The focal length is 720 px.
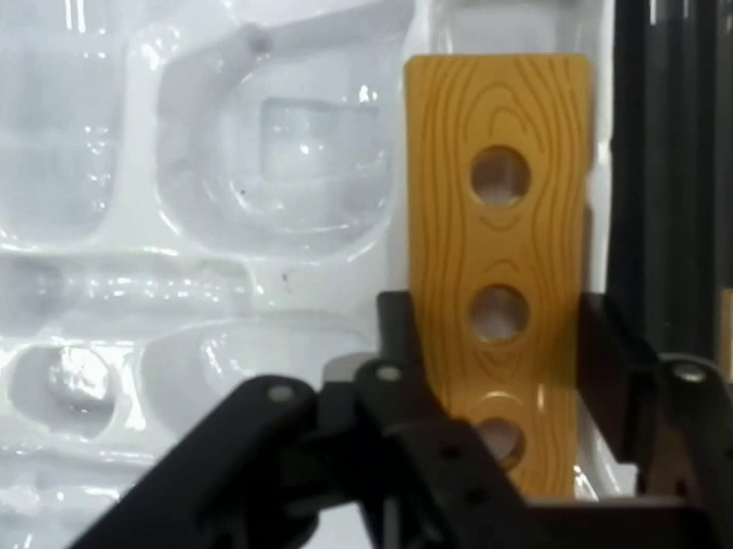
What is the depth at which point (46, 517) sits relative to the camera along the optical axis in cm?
19.6

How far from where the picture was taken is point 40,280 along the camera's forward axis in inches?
7.04

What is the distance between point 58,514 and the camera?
195 millimetres

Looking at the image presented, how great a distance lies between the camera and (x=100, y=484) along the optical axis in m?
0.192

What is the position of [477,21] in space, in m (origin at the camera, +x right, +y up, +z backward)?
(0.026, 0.059, -0.168)

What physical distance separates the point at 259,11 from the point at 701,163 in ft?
0.357

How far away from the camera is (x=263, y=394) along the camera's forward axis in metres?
0.118

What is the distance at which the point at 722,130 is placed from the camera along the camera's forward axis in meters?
0.159

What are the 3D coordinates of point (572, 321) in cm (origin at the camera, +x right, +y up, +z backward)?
(4.7, -1.1, -16.4)

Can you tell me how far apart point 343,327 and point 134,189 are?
0.196 feet

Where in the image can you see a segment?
[500,243]

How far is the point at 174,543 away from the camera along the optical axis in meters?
0.088

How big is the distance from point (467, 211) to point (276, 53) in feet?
0.204

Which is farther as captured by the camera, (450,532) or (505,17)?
(505,17)

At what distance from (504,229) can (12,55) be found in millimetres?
124

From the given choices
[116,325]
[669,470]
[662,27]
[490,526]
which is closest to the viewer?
[490,526]

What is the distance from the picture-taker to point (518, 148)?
6.14 inches
